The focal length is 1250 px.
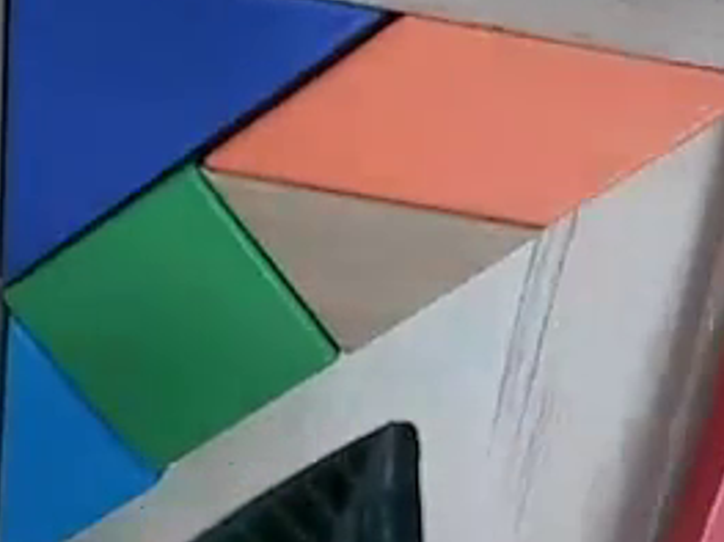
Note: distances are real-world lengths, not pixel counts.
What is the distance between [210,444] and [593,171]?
0.08 meters

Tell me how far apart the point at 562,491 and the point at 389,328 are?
0.141 feet

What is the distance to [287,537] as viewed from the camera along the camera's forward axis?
0.11 metres

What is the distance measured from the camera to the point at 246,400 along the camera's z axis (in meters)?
0.19

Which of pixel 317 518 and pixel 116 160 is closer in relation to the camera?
pixel 317 518

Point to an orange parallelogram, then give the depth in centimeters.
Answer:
[477, 122], 17.2 centimeters

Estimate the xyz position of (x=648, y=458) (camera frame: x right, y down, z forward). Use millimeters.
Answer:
(46, 30, 199)

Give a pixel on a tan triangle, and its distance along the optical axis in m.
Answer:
(370, 246), 0.181 m

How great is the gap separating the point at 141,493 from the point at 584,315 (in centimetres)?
8.0

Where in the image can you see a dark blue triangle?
[133,94]

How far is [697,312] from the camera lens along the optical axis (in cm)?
18.8

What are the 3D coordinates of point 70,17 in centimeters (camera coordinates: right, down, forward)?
(-4.0, -3.5, 17.6)

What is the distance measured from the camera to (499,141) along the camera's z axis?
173mm

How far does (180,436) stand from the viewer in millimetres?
198

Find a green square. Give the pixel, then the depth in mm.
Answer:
[177,317], 189 mm

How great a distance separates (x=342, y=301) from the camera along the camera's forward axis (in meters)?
0.18

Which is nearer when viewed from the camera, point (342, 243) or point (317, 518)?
point (317, 518)

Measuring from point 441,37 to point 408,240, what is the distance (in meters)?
0.03

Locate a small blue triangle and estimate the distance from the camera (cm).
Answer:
[50,455], 20.2 cm

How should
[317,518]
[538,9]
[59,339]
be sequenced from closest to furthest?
1. [317,518]
2. [538,9]
3. [59,339]

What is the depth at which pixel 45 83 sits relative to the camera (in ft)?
0.59

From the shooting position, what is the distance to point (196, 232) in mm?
183
